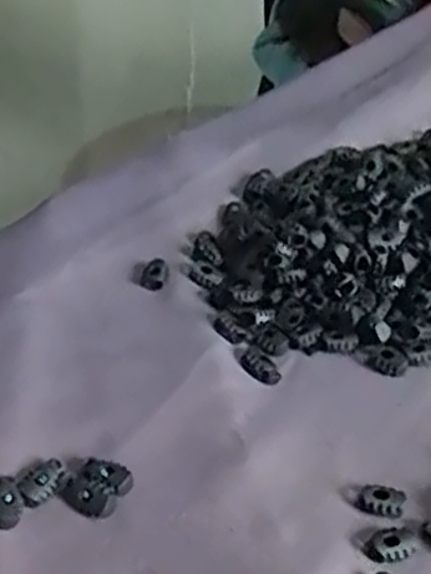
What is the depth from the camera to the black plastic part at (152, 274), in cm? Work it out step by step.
Edge pixels: (154, 258), (154, 291)
Real size parallel to the image plane ~ 2.1 cm
Size in the image = 291 - 258 = 33 px
Focal length ~ 850 px
Depth = focal length * real size / size in the image = 850 * 2.1 / 33 = 54.1 cm
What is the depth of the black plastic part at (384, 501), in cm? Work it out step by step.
Edge pixels: (356, 495), (403, 507)
Real size parallel to the image plane ~ 2.4 cm
Size in the image = sqrt((403 - 356)**2 + (507 - 495)**2) = 49 px
Depth = focal length * real size / size in the image = 850 * 2.4 / 49 = 41.6 cm
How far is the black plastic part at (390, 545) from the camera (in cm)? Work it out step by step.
Edge pixels: (363, 551), (417, 539)
Real size parallel to the image plane ~ 2.7 cm
Size in the image = sqrt((417 - 363)**2 + (551 - 539)**2) = 55 px
Depth = focal length * real size / size in the image = 850 * 2.7 / 55 = 41.7 cm
